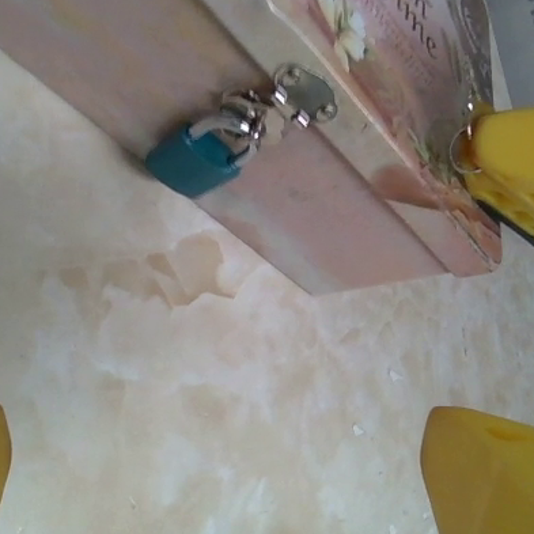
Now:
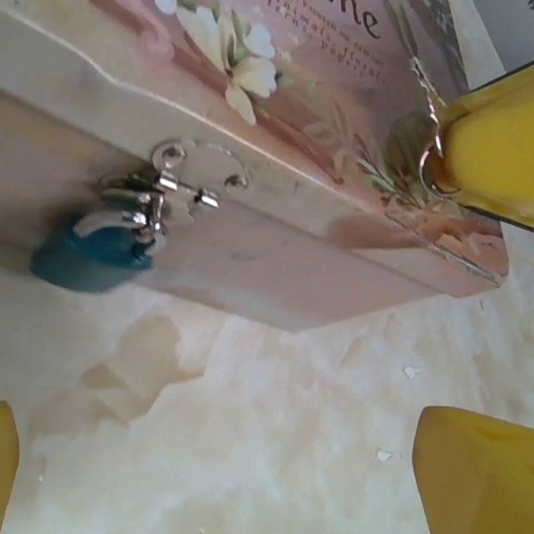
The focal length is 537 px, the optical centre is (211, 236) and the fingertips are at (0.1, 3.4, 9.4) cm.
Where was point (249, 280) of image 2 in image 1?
[294, 223]
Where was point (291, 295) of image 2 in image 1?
[321, 249]
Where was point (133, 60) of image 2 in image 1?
[287, 0]
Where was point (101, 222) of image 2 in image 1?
[214, 124]
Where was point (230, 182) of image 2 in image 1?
[320, 110]
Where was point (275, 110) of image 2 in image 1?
[361, 71]
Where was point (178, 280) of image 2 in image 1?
[236, 211]
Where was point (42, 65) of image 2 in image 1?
out of view
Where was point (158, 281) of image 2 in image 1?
[220, 208]
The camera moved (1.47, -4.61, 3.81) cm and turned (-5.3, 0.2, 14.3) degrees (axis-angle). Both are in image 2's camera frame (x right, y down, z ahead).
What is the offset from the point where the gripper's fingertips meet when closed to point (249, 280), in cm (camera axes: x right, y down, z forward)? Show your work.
Same point in image 1: (294, 223)
Lens distortion: small
With the camera's turn undone = (294, 223) rotated by (5.3, -0.2, -14.3) degrees = (281, 153)
Disparity in y = 153 - 280 = -127 px
Pixels from centre = 153 - 236 = -83 px
Depth = (focal length × move down - pixels from centre × move ahead) / disparity = (537 × (-4.61) - (-83) × 3.81) / (-127) = (-2475.57 - (-316.23)) / (-127) = -2159.34 / (-127) = 17.0 cm
Right of the camera = (x - centre x) × depth / focal length = (249 - 211) × 17.0 / 537 = 1.2 cm
Down from the camera = (y - centre y) × depth / focal length = (280 - 236) × 17.0 / 537 = 1.4 cm
From the fingertips = (right, down, depth) - fingertips = (1.2, 1.4, 17.0) - (0.1, 3.4, 9.4) = (1.1, -2.0, 7.6) cm
Between the fingers? no
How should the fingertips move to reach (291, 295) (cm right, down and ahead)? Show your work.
Same point in image 1: (321, 249)
Lens distortion: small
With the camera's turn undone = (321, 249) rotated by (5.3, -0.2, -14.3) degrees = (313, 172)
Disparity in y = 172 - 295 = -123 px
Pixels from centre = 172 - 236 = -64 px
Depth = (focal length × move down - pixels from centre × move ahead) / disparity = (537 × (-4.61) - (-64) × 3.81) / (-123) = (-2475.57 - (-243.84)) / (-123) = -2231.73 / (-123) = 18.1 cm
Right of the camera = (x - centre x) × depth / focal length = (291 - 211) × 18.1 / 537 = 2.7 cm
Down from the camera = (y - centre y) × depth / focal length = (295 - 236) × 18.1 / 537 = 2.0 cm
From the fingertips = (right, down, depth) - fingertips = (2.7, 2.0, 18.1) - (0.1, 3.4, 9.4) = (2.6, -1.4, 8.7) cm
Between the fingers? no
